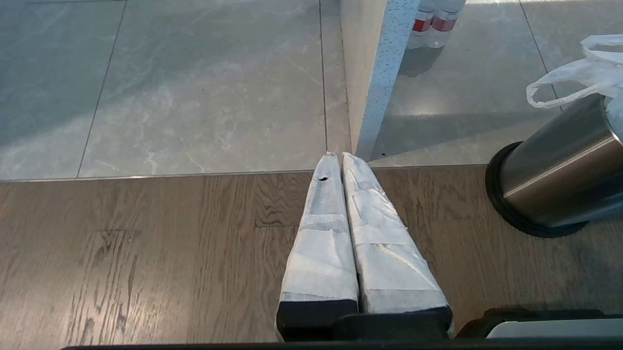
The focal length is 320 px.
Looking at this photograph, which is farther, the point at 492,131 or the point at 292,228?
the point at 492,131

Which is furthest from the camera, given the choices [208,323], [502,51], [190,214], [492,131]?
[502,51]

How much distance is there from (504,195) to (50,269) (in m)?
1.014

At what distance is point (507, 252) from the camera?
68.5 cm

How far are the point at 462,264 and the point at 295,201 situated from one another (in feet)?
1.284

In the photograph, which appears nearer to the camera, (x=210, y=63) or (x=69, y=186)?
(x=69, y=186)

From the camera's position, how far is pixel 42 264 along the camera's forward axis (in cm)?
69.7

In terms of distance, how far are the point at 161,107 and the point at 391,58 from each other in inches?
25.75

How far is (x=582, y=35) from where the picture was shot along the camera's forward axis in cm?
90.3

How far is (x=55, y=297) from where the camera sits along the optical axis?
0.671 m

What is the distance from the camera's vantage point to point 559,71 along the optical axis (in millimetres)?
521

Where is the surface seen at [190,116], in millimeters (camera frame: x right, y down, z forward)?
(-316, -171, 837)

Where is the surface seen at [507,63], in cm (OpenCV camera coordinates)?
(55.2, -32.8, 87.3)

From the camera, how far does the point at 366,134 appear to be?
25.43 inches

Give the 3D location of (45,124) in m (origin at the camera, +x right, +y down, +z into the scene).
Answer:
(-0.704, -0.152, 0.838)

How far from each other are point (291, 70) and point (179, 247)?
54.9 centimetres

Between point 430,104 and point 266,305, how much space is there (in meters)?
0.639

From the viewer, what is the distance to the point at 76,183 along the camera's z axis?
2.524 ft

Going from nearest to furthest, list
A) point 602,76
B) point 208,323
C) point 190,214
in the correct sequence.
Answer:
point 602,76, point 208,323, point 190,214

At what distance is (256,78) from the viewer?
88.0 centimetres

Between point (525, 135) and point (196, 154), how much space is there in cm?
82.8

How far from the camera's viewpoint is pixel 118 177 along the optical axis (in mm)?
772

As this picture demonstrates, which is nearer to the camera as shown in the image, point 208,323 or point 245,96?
point 208,323
